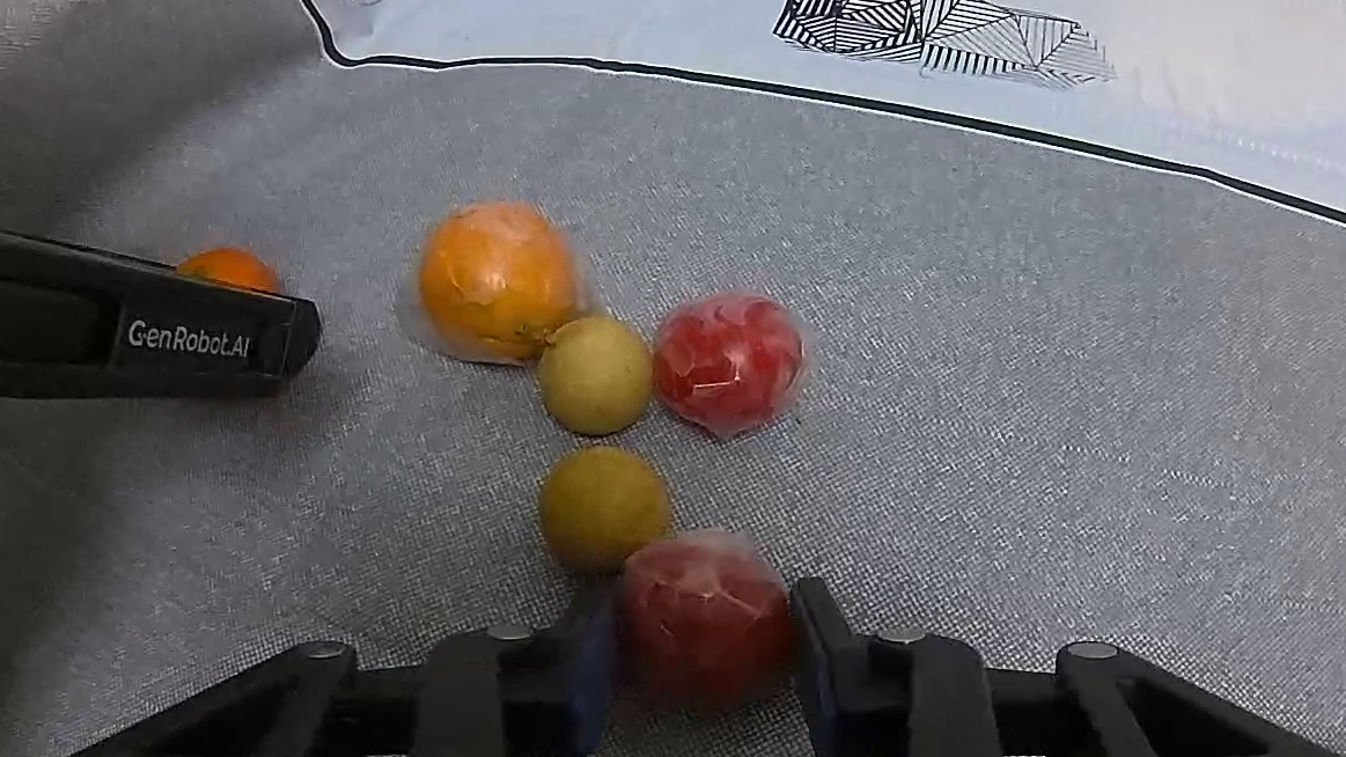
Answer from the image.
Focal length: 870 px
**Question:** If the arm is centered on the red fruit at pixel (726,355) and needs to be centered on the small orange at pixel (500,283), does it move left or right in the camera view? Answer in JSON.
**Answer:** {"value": "left"}

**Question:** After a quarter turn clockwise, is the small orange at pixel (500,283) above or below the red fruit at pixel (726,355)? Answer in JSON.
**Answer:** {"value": "above"}

